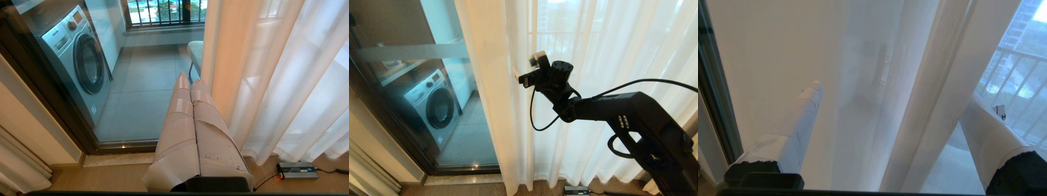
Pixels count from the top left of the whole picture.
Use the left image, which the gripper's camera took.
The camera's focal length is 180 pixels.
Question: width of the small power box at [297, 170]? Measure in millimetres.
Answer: 103 millimetres.

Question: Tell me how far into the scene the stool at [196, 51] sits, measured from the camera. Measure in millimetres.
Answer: 774 millimetres.

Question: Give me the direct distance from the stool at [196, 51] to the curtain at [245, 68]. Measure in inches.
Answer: 8.9 inches.

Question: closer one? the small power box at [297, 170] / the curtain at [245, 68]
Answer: The curtain.

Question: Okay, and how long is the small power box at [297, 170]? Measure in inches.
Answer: 9.5 inches.

